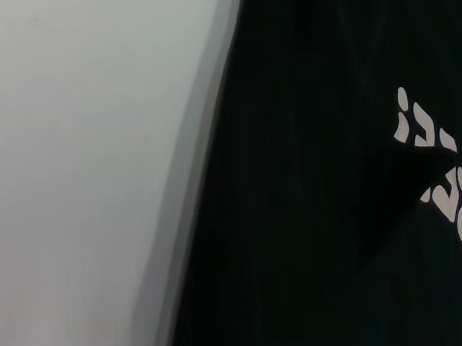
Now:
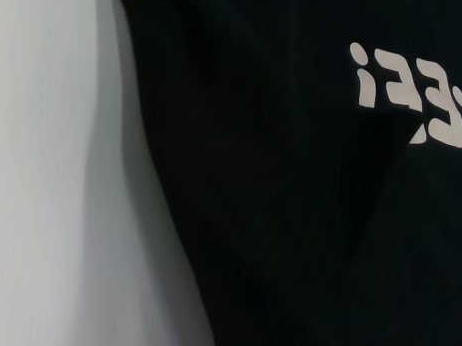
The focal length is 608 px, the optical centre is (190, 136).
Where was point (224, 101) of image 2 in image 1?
[306, 78]
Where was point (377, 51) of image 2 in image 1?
[415, 105]
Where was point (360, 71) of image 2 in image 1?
[400, 114]
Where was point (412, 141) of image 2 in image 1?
[421, 197]
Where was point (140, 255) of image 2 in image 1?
[197, 181]
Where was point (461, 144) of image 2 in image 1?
[452, 219]
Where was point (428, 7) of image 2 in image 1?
[460, 89]
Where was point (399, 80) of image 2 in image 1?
[425, 138]
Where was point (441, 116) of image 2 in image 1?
[445, 186]
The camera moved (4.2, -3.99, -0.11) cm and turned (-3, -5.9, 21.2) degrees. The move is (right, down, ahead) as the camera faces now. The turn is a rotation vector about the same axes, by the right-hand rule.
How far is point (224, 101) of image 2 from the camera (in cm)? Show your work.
In image 1: (306, 78)
Lens distortion: small
Without the rotation = (306, 78) rotated by (3, 5.9, -21.2) degrees = (336, -6)
Shift in x = 336 - 224 = 112 px
Pixels from centre = 336 - 190 = 146 px
Depth = (focal length × move right - pixels from centre × move ahead) / shift = (608 × 4.2 - 146 × (-0.11)) / 112 = (2553.6 - (-16.06)) / 112 = 2569.66 / 112 = 22.9 cm
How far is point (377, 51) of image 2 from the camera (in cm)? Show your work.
In image 1: (415, 105)
Lens distortion: small
Without the rotation = (415, 105) rotated by (3, 5.9, -21.2) degrees = (456, -24)
Shift in x = 456 - 377 = 79 px
Pixels from centre = 456 - 190 = 266 px
Depth = (focal length × move right - pixels from centre × move ahead) / shift = (608 × 4.2 - 266 × (-0.11)) / 79 = (2553.6 - (-29.26)) / 79 = 2582.86 / 79 = 32.7 cm
